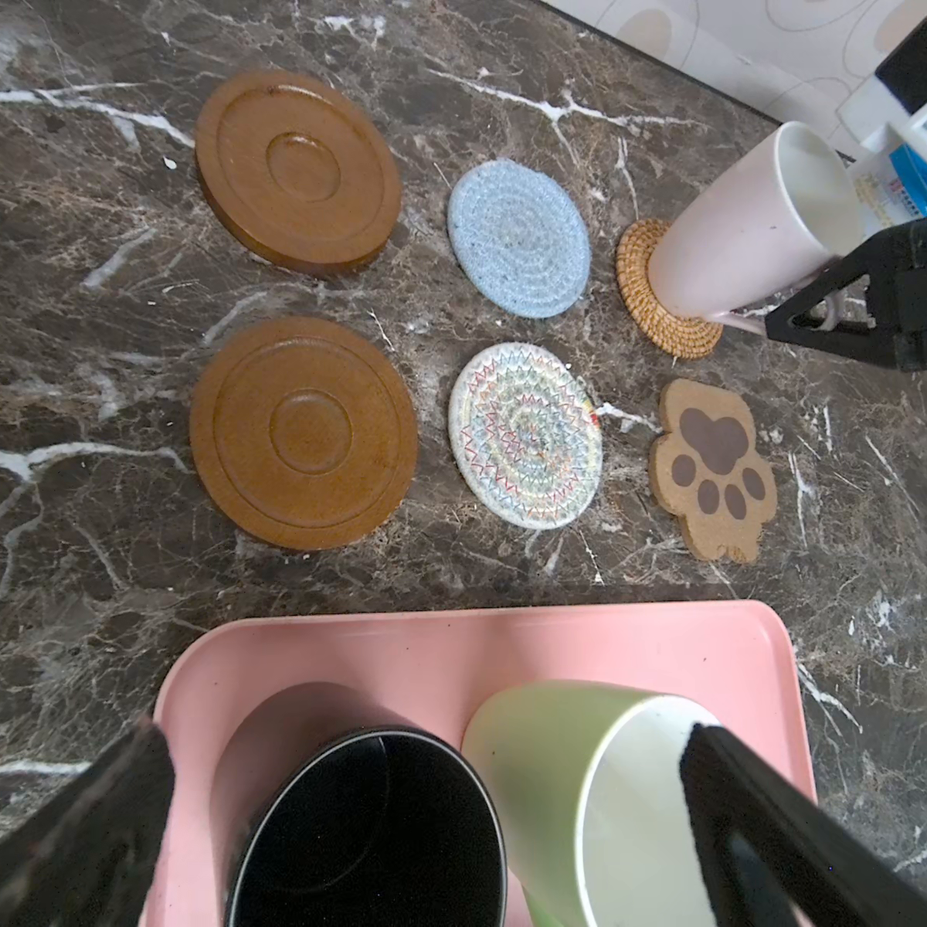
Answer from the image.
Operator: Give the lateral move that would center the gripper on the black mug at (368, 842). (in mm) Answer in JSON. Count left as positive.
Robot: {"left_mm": 26}
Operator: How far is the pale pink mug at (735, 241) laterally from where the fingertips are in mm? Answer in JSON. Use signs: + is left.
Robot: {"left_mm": -183}
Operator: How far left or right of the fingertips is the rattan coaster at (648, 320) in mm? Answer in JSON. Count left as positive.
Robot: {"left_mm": -158}
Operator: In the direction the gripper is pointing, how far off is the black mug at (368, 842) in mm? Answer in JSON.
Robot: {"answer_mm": 68}
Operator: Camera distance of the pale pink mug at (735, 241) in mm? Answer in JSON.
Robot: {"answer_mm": 308}
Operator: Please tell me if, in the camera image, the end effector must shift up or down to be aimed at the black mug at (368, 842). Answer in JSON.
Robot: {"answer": "down"}
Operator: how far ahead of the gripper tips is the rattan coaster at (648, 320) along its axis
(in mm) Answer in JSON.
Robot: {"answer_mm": 312}
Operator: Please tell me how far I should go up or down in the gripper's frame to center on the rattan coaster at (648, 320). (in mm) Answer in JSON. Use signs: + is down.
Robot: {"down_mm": -5}
